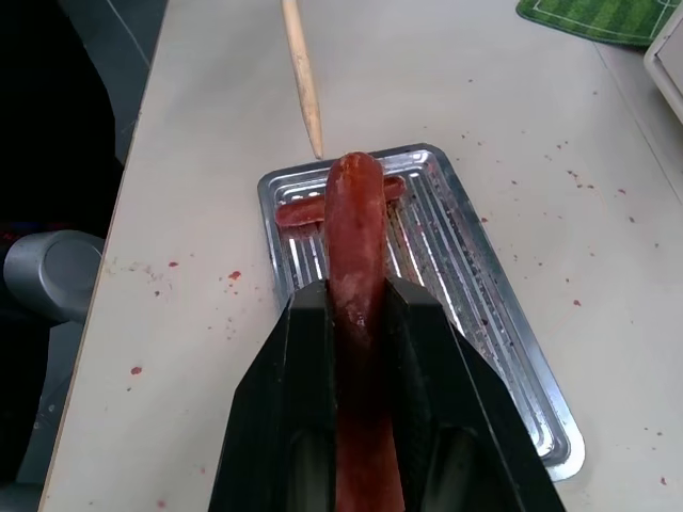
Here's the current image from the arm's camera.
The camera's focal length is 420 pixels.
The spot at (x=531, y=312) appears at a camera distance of 24.8 centimeters.
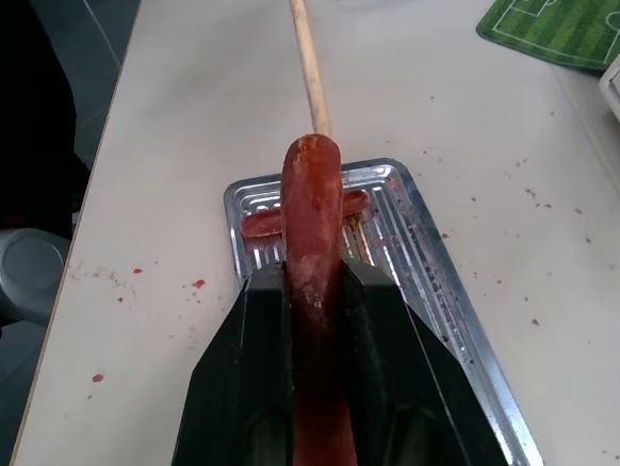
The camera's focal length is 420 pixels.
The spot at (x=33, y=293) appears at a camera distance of 38.8 centimeters.
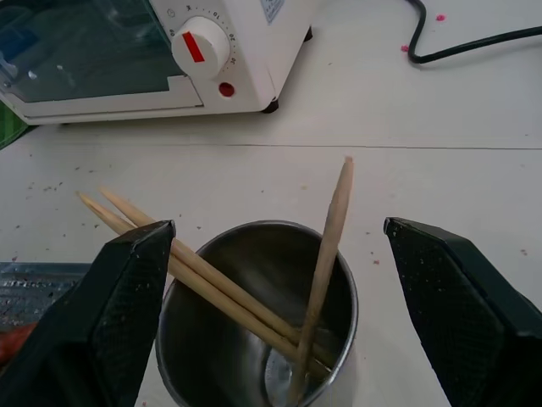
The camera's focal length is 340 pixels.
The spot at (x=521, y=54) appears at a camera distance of 24.9 centimeters.
